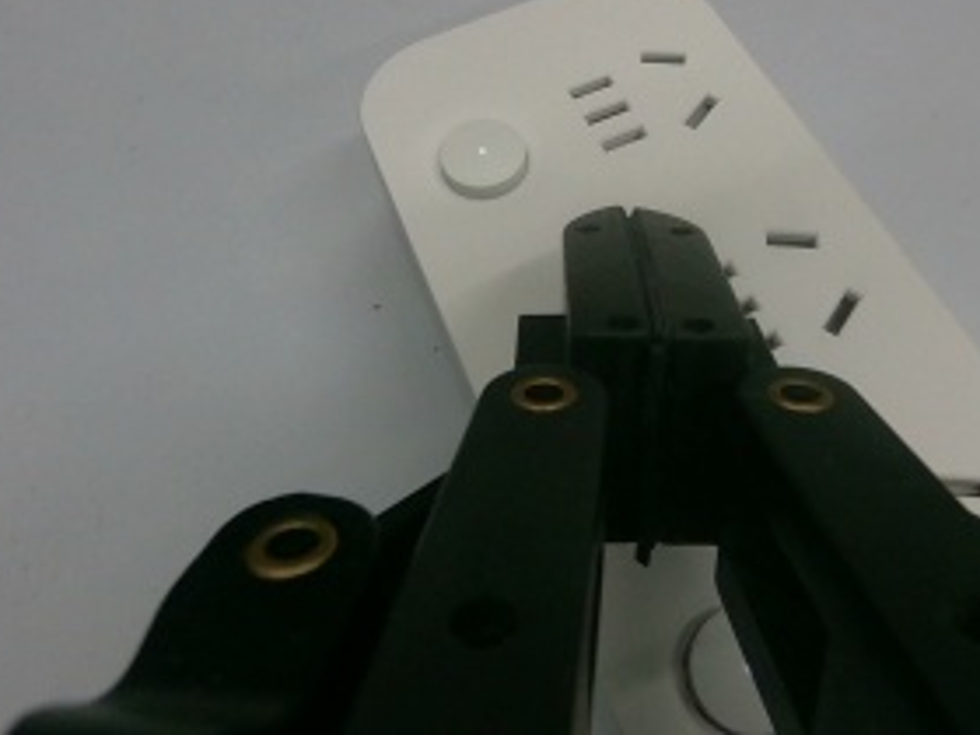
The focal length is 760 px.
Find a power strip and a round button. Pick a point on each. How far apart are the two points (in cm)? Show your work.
Power strip: at (586, 103), depth ≈ 13.1 cm
Round button: at (481, 152), depth ≈ 12.6 cm
Gap across the image ≈ 2.0 cm
Depth gap = 13.1 − 12.6 = 0.5 cm
Total distance = √(gap across the image² + depth gap²) = √(2.0² + 0.5²) = 2.1 cm
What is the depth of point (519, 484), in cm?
6.3
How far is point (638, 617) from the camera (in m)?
0.084
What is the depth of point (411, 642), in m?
0.050
